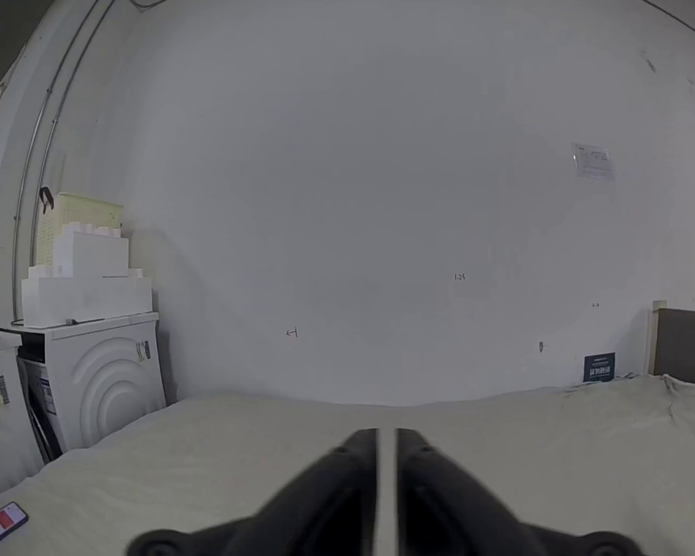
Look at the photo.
**What is the distance between the camera and pixel (201, 102)?
a. 2317 mm
b. 1292 mm**
b.

**Which sits in front relative to the camera, pixel (155, 185) or pixel (634, 371)?
a. pixel (634, 371)
b. pixel (155, 185)**
a.

**Guess how far pixel (538, 122) is from the lens.
a. 1733 mm
b. 1037 mm**
b.

**Depth estimate for pixel (330, 97), please.
a. 2168 mm
b. 1181 mm**
b.

**From the camera, how far is pixel (580, 120)?
a. 3102 mm
b. 1460 mm
c. 2128 mm
d. 1001 mm**
d.

**Give me the range from the camera to pixel (204, 362).
a. 1232 mm
b. 2116 mm**
a.

**For the log: distance between pixel (634, 371) and pixel (538, 122)?
a. 3080 mm
b. 1931 mm
c. 759 mm
d. 1211 mm**
d.

